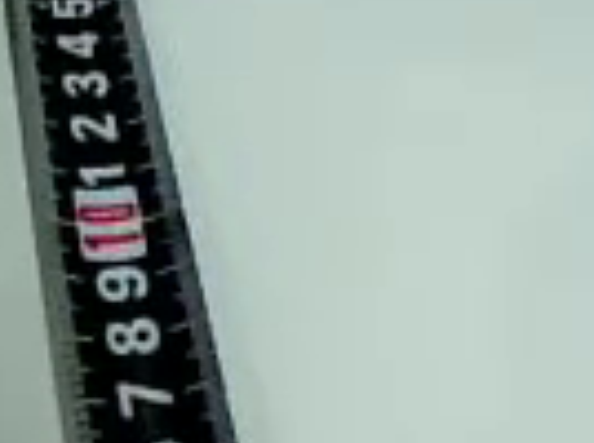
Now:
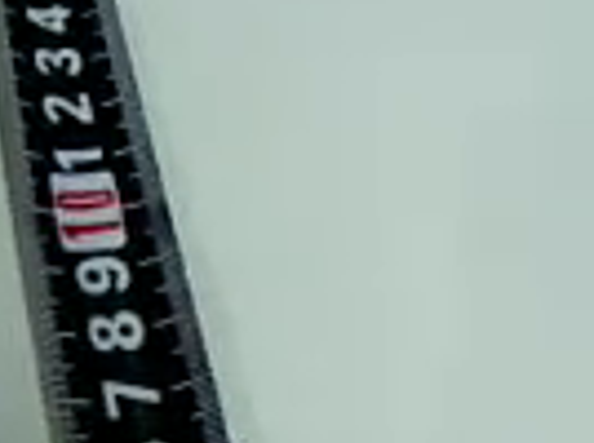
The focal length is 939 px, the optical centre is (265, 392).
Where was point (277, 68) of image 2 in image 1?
[347, 301]
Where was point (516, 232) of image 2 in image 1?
out of view
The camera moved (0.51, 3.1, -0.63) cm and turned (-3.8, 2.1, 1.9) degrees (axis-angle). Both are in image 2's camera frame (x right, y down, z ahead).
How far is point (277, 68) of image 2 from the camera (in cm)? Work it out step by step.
Match in image 1: (347, 301)
Lens distortion: too large to triangulate
Depth by eye ~ 15.5 cm
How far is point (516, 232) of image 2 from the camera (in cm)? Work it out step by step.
Match in image 1: out of view, so can't triangulate
Depth by eye ~ 14.6 cm
